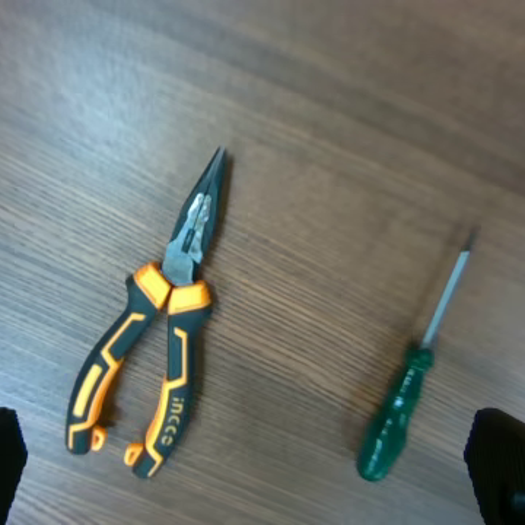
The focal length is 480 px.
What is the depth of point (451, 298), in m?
0.241
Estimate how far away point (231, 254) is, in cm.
23.9
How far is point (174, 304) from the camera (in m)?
0.222
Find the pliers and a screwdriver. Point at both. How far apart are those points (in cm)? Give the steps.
Pliers: at (155, 285), depth ≈ 22.2 cm
Screwdriver: at (385, 439), depth ≈ 23.6 cm
Offset in the image plane ≈ 13.7 cm
Depth offset = 23.6 − 22.2 = 1.4 cm
Total distance = √(offset in the image plane² + depth offset²) = √(13.7² + 1.4²) = 13.8 cm
